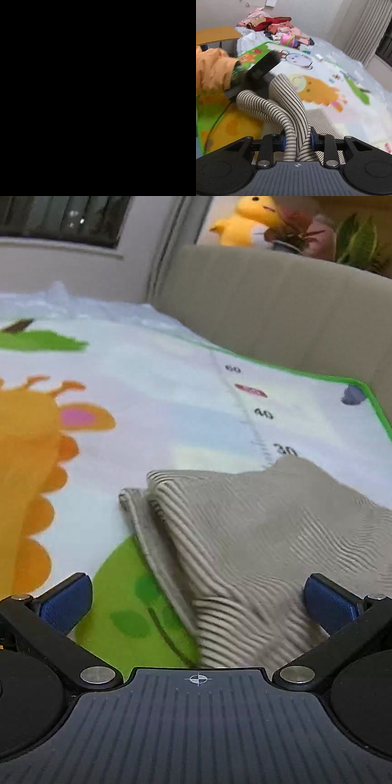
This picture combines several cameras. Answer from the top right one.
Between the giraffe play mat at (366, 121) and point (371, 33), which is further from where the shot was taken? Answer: point (371, 33)
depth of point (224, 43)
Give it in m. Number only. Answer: 1.18
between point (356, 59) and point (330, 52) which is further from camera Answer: point (356, 59)
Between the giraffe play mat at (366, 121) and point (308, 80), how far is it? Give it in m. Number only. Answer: 0.34
